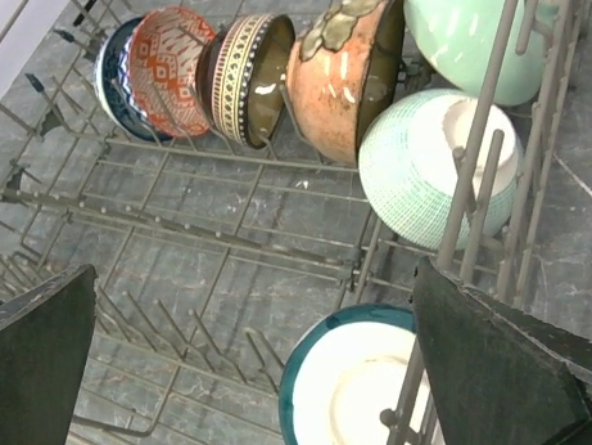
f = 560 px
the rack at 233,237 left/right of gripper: Left
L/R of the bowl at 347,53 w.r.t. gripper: Right
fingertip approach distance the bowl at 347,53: 22 centimeters
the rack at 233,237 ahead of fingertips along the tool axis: 22 centimeters
